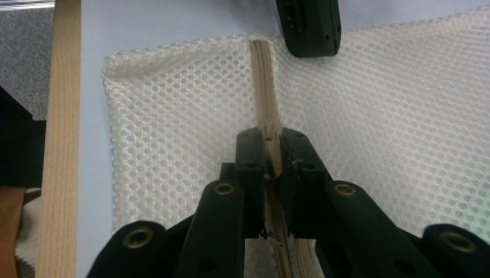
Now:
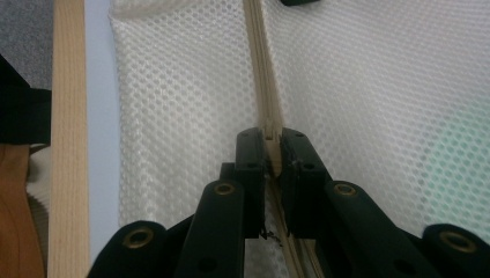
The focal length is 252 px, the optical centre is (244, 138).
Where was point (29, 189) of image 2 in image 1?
[18, 251]
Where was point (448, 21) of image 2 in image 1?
[476, 74]
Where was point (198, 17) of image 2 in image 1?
[201, 75]
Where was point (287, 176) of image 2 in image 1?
on the gripper
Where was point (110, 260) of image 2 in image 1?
on the gripper
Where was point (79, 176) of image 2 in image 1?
[69, 251]
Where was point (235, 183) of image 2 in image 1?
on the gripper
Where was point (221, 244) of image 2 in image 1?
on the gripper
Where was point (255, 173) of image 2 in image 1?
on the gripper
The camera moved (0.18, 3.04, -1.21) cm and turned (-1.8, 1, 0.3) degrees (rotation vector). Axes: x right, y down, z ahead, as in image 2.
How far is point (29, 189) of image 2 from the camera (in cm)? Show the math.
Match in image 1: (18, 251)
Lens distortion: small
With the camera's turn undone = (18, 251) rotated by (1.8, -1, -0.3) degrees = (14, 245)
Parallax in y = 245 - 189 = 56 px
Pixels from centre = 245 - 138 = 107 px
Depth = (focal length * move down - pixels from centre * move ahead) / parallax = (252 * 3.04 - 107 * (-1.21)) / 56 = (766.08 - (-129.47)) / 56 = 895.55 / 56 = 16.0 cm
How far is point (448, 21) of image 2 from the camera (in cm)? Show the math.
Match in image 1: (476, 74)
Lens distortion: small
With the camera's turn undone = (476, 74) rotated by (1.8, -1, -0.3) degrees = (470, 65)
Parallax in y = 65 - 21 = 44 px
Pixels from centre = 65 - 138 = -73 px
Depth = (focal length * move down - pixels from centre * move ahead) / parallax = (252 * 3.04 - (-73) * (-1.21)) / 44 = (766.08 - 88.33) / 44 = 677.75 / 44 = 15.4 cm
